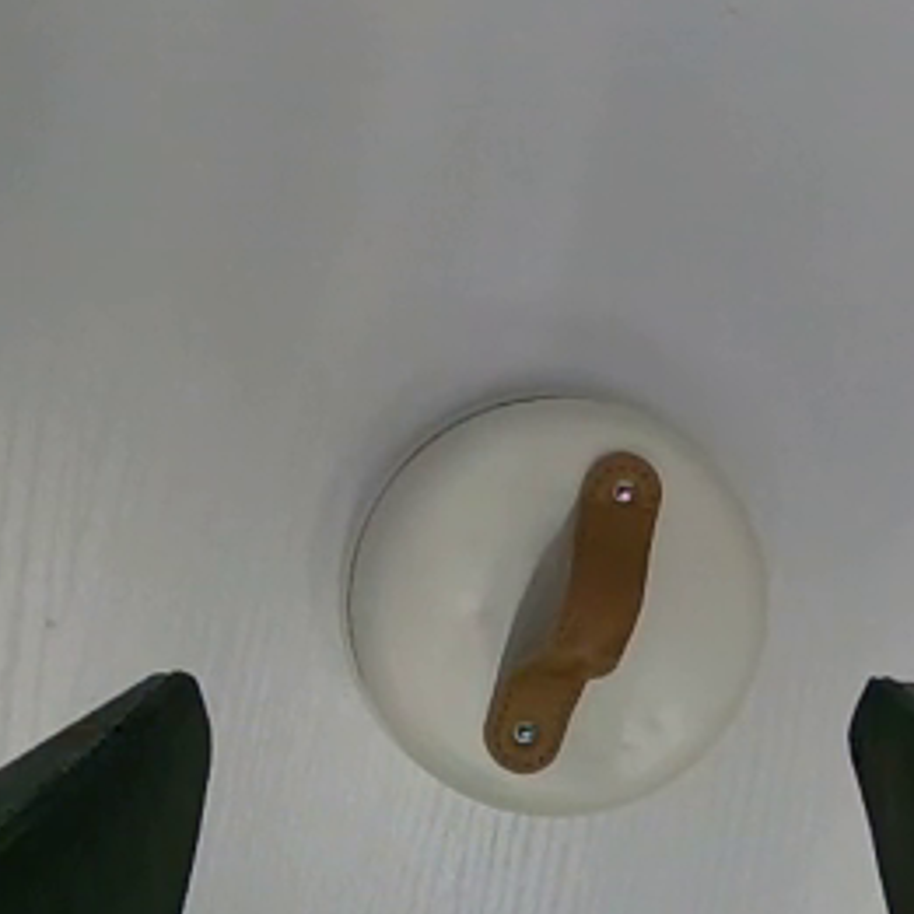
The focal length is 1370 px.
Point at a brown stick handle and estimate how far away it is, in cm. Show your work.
Pixel: (618, 502)
Endpoints: (519, 770), (647, 463)
Span in pixels = √((647 − 519)² + (770 − 463)²) = 333 px
Physical span ≈ 8.1 cm
Depth = focal length × physical span ÷ span in pixels = 1370 × 8.1 ÷ 333 = 33.3 cm
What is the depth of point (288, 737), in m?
0.350
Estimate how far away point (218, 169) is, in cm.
33.4
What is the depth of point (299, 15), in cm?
33.4
